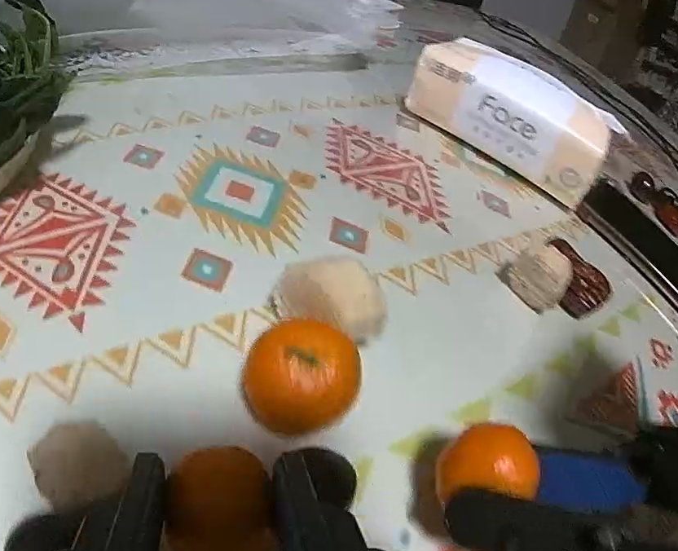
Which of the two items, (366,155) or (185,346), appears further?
(366,155)

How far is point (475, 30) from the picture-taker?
2.079ft

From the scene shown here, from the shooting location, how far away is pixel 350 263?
0.179 meters

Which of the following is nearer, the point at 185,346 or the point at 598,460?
the point at 598,460

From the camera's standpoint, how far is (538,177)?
0.316 m

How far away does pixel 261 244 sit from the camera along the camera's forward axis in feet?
0.718

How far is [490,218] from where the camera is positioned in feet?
0.937

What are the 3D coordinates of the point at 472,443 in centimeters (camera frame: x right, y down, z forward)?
(4.0, 4.7, 13.6)

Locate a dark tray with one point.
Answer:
(664, 266)

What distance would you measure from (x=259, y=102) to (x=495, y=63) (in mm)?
165

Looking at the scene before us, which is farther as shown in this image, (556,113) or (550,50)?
(550,50)

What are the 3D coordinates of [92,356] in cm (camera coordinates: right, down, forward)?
(-8.6, 2.8, 15.8)

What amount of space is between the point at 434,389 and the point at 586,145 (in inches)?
8.03

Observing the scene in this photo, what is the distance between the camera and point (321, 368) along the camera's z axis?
0.146m

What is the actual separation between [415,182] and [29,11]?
0.243 m

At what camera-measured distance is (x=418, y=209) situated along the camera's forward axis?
0.885 ft

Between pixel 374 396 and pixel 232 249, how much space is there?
87 millimetres

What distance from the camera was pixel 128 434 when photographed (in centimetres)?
14.3
